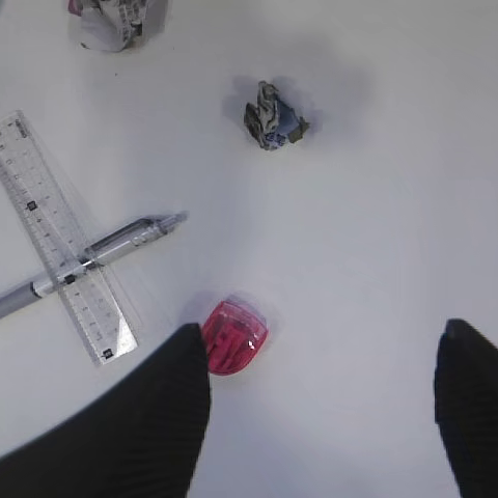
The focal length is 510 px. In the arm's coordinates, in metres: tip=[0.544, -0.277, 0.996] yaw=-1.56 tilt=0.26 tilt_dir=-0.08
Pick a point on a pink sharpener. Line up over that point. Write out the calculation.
Pink sharpener: pixel (234, 336)
Where the gripper would land: (305, 216)
Gap right in the image ~ -0.044 m
Gap up in the image ~ -0.071 m
Image right, in the arm's axes = (cos(yaw), sin(yaw)) = (cos(-1.56), sin(-1.56)) = (0.011, -1.000)
Image up, in the arm's axes = (-sin(yaw), cos(yaw)) = (1.000, 0.011)
Move = gap right * image right + gap up * image up = -0.044 * (0.011, -1.000) + (-0.071) * (1.000, 0.011) = (-0.071, 0.043) m
New position = tip + move = (0.544, -0.277) + (-0.071, 0.043) = (0.473, -0.234) m
Distance to move = sqrt((-0.071)**2 + 0.043**2) = 0.083 m
Lined up before the move (within 0.02 m)? 0.083 >= 0.02, so no
